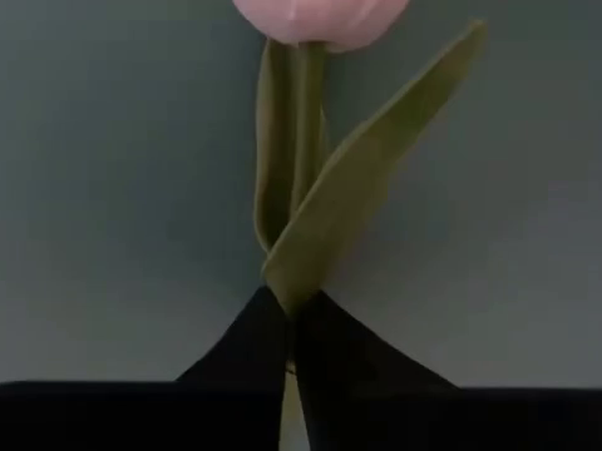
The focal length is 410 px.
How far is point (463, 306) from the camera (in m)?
0.123
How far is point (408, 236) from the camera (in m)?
0.114
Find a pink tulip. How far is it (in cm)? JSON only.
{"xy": [345, 24], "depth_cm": 8.7}
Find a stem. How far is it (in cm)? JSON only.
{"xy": [310, 74], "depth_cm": 9.3}
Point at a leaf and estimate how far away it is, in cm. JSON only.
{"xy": [345, 196], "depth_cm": 10.0}
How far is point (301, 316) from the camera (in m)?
0.086
